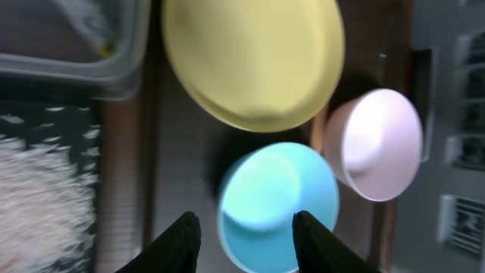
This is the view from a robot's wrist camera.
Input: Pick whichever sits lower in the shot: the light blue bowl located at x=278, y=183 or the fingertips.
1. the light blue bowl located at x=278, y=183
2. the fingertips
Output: 2.
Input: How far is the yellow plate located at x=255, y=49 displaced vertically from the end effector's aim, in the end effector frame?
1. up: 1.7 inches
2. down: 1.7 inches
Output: 1.
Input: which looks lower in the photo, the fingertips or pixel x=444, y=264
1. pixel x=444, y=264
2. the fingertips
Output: 1.
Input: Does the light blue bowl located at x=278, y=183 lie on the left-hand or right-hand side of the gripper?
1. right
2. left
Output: 1.
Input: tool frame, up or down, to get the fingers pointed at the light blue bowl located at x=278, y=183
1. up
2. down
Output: 2.
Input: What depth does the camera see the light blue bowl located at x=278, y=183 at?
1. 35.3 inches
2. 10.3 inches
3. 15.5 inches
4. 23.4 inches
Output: 2.
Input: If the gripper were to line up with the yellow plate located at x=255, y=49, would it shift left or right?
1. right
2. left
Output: 1.
